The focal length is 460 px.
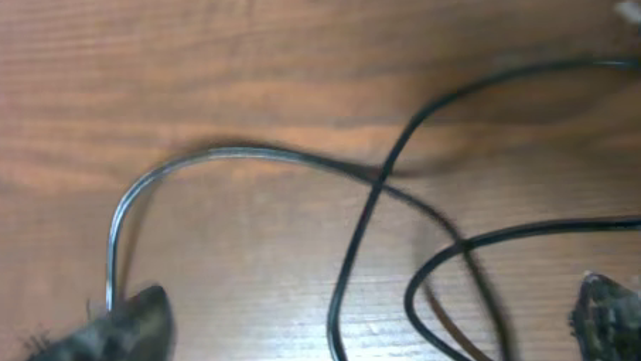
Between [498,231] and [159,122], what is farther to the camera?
[159,122]

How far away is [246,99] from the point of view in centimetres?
25.3

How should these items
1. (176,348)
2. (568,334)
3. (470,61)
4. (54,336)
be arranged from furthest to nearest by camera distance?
(54,336), (176,348), (470,61), (568,334)

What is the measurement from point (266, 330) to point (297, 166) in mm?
85

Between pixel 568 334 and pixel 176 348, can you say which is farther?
pixel 176 348

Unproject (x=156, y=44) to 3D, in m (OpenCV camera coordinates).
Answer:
(-0.093, -0.078, 0.270)

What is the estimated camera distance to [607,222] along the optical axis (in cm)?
20.0

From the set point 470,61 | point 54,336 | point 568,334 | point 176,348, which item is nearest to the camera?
point 568,334

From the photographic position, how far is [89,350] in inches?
3.13

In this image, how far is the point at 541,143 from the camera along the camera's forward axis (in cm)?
21.0

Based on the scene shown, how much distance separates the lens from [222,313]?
24.8 centimetres

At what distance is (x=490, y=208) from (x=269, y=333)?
127mm

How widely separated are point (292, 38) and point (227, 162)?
0.247ft

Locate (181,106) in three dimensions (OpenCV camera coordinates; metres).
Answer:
(-0.076, -0.041, 0.263)

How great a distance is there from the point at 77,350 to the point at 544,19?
22.8 centimetres

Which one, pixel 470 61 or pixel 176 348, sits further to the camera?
pixel 176 348

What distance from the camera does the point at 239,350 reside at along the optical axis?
0.243 m

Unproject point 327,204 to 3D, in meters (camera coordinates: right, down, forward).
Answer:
(0.004, 0.012, 0.237)

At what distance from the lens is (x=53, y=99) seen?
28.6 cm

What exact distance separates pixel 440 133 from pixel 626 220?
0.307 ft

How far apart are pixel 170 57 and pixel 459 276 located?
0.197 m

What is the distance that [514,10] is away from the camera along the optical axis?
218mm

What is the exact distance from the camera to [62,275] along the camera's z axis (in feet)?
0.903
